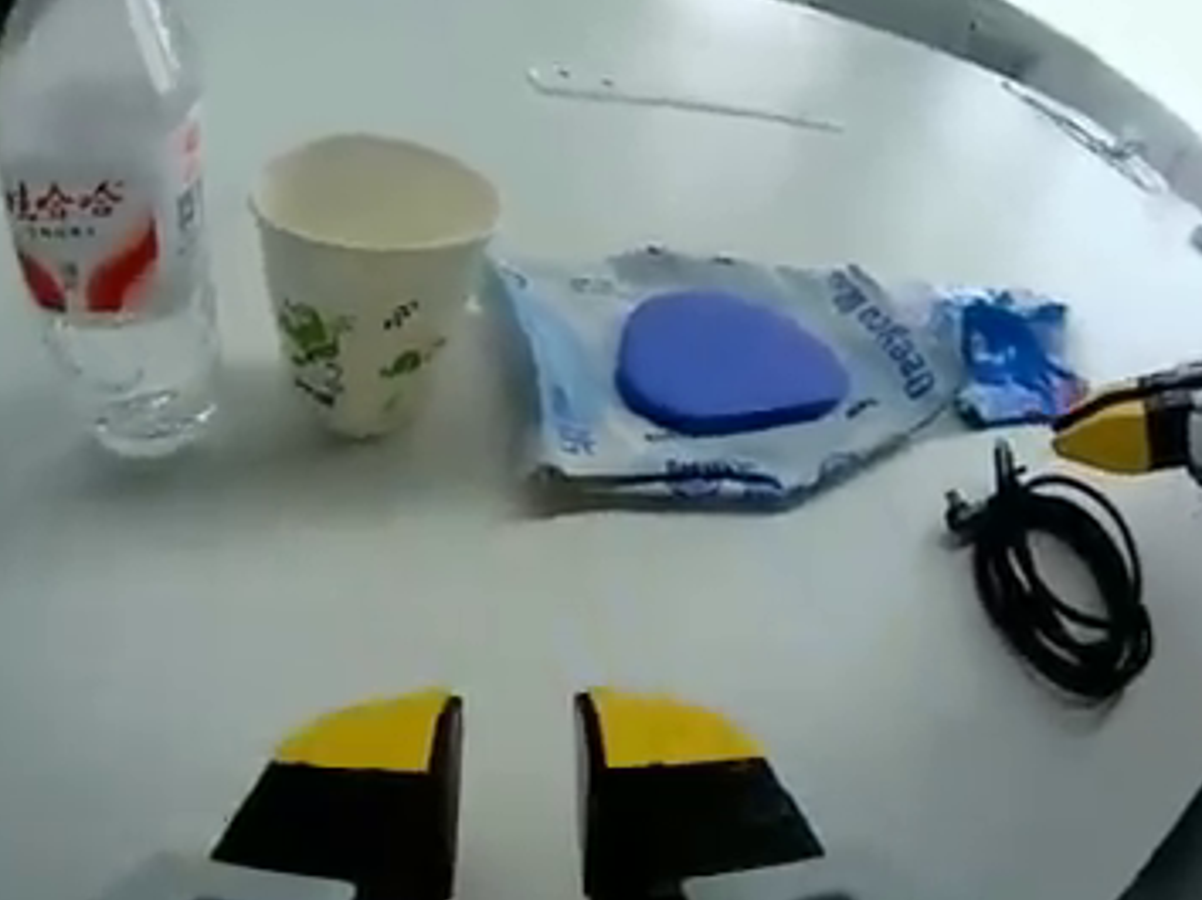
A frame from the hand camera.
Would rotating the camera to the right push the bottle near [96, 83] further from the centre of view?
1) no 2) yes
2
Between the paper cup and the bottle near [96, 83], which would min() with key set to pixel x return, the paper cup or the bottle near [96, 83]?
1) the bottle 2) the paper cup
1
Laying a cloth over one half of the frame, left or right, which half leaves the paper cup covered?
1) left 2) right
1
